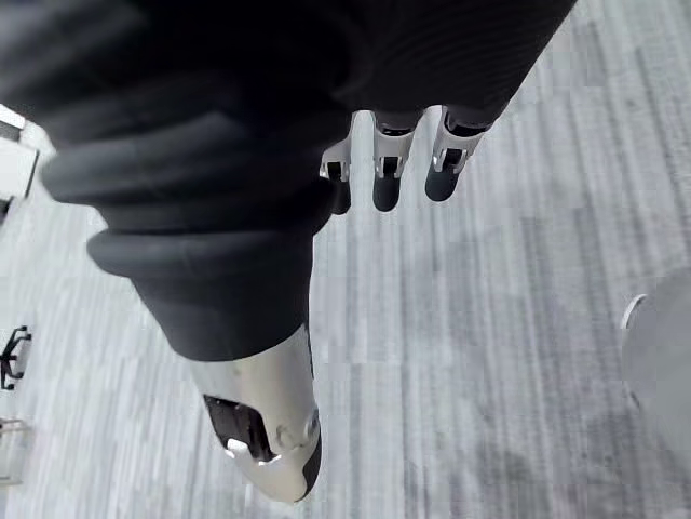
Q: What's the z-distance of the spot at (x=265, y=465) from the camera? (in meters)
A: It's roughly 0.077 m from the lens.
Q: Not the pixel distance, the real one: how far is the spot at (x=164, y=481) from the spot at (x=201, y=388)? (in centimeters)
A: About 124.2 cm, straight-line.
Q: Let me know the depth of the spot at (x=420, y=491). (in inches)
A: 21.2 in from the camera.
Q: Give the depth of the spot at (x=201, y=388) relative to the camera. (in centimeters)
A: About 7.1 cm.
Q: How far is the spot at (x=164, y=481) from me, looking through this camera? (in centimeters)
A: 101.4 cm from the camera.
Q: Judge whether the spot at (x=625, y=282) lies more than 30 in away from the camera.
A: No.
